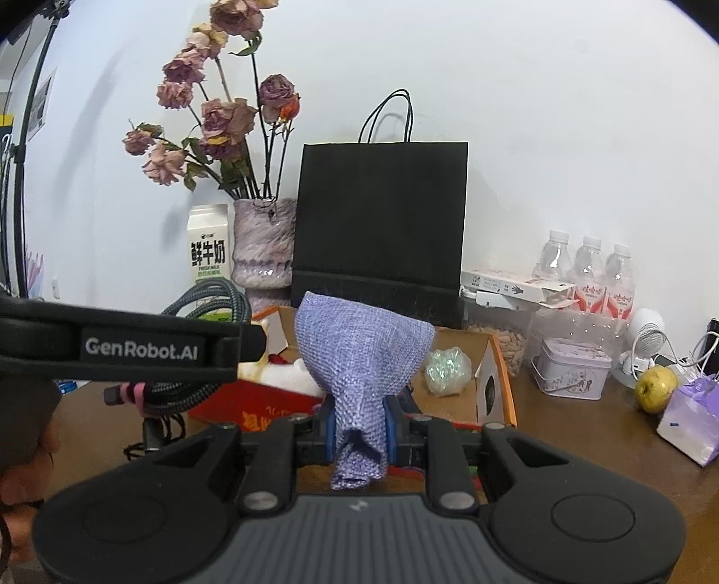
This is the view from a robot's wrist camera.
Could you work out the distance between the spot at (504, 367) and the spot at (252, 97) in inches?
26.9
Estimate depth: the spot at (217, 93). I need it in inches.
22.5
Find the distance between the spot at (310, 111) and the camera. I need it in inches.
21.1
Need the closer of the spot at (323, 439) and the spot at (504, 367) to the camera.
spot at (323, 439)
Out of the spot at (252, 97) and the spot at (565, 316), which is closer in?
spot at (565, 316)
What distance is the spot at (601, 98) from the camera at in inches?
14.2
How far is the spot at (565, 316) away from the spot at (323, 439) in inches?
19.4
